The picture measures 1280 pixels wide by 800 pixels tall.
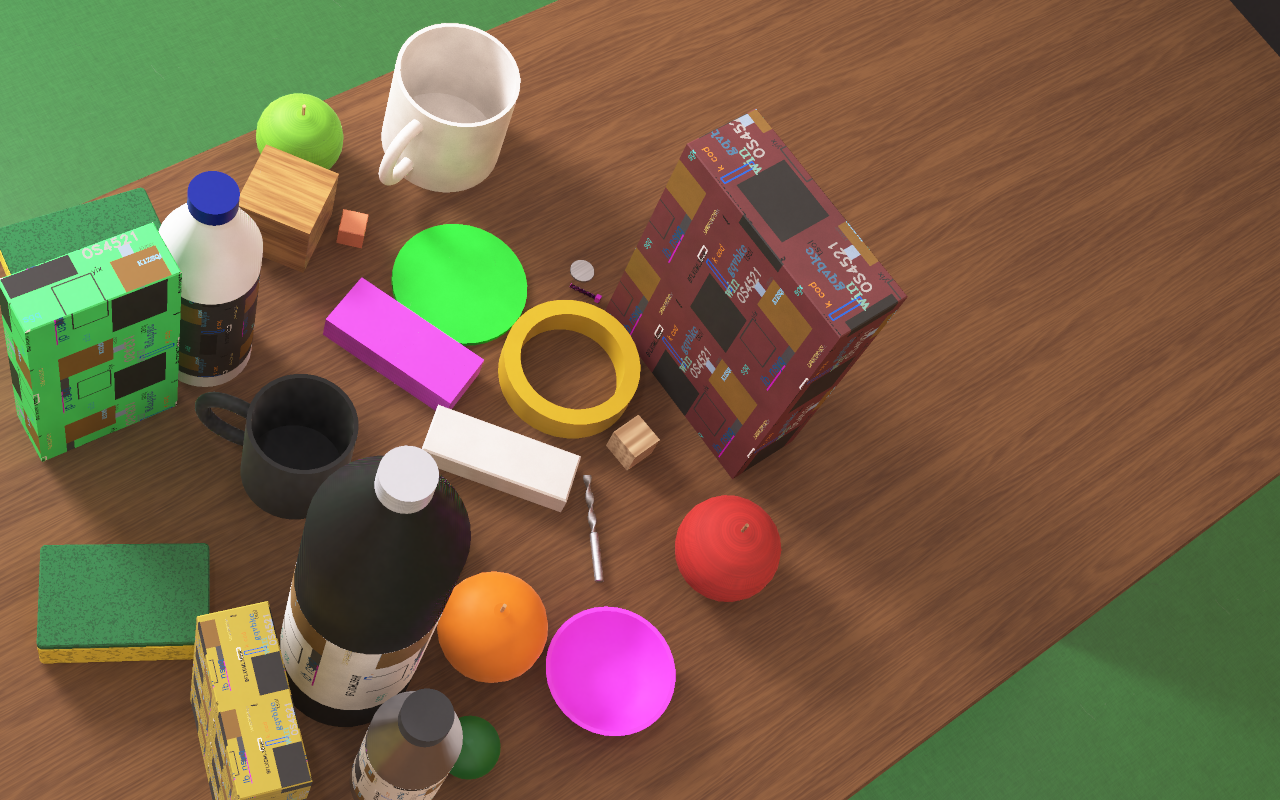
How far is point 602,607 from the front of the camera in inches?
45.47

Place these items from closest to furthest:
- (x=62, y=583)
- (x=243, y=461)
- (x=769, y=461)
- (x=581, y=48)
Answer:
(x=62, y=583) < (x=243, y=461) < (x=769, y=461) < (x=581, y=48)

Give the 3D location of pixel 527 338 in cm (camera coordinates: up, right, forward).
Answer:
(4.4, -8.1, 124.9)

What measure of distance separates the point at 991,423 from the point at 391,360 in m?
0.463

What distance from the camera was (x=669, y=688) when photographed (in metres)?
1.143

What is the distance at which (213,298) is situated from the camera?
3.508 ft

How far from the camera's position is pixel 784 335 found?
3.621ft

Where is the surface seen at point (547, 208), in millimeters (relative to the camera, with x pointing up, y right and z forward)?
(145, -70, 1310)

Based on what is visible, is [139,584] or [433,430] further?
[433,430]

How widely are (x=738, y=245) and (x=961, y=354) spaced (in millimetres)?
320

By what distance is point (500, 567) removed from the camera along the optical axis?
1176mm

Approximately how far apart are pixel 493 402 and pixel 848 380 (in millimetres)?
276

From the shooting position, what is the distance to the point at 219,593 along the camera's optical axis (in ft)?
3.673

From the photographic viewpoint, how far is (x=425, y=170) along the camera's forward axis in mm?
1270

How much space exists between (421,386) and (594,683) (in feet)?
0.776

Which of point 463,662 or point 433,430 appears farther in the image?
point 433,430

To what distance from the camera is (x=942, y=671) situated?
1.226 m
